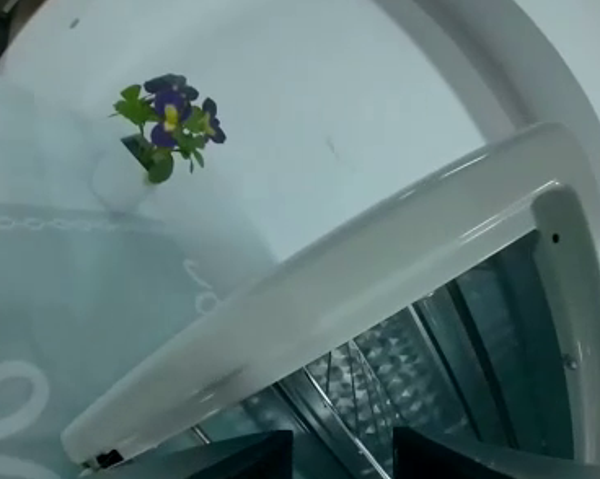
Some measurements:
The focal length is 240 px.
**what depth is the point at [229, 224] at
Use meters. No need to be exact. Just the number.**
0.47

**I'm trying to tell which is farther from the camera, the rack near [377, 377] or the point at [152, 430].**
rack near [377, 377]

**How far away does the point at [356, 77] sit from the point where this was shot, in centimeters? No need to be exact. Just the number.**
47

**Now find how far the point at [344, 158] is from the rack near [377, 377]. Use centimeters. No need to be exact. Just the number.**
37

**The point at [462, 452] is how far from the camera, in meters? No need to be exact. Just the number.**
0.04

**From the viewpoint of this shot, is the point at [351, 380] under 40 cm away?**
Yes

